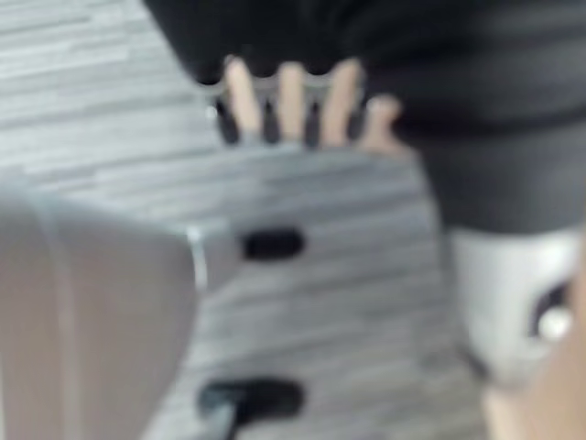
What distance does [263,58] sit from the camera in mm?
86

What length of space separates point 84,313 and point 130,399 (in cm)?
5.4

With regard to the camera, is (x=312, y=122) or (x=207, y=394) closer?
(x=312, y=122)

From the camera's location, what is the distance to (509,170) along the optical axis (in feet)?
0.304

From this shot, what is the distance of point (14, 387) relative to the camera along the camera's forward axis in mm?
90

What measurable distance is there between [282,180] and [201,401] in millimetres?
419

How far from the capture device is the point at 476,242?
0.309ft

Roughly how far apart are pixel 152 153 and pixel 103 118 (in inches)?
4.39

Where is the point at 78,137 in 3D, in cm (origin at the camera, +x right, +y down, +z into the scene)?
(-40.1, -17.9, 52.1)

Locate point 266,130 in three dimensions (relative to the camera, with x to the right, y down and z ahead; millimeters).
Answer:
(-15, -49, 131)

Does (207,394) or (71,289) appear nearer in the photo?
(71,289)

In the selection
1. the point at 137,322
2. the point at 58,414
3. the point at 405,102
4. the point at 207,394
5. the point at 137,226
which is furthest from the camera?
the point at 207,394

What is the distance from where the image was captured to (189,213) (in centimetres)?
52.4

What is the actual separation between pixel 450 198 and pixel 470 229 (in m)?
0.012

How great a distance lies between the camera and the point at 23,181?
500 mm

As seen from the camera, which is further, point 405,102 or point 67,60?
point 67,60

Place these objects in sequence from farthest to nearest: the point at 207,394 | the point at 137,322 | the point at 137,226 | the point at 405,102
1. the point at 207,394
2. the point at 137,226
3. the point at 137,322
4. the point at 405,102

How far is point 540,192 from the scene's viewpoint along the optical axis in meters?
0.095

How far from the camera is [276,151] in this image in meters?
0.560

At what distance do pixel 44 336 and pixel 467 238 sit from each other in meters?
0.150

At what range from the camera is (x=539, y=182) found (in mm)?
93

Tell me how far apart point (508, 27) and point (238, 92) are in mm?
454

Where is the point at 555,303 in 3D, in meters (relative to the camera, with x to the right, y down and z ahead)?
(0.094, 0.025, 0.105)
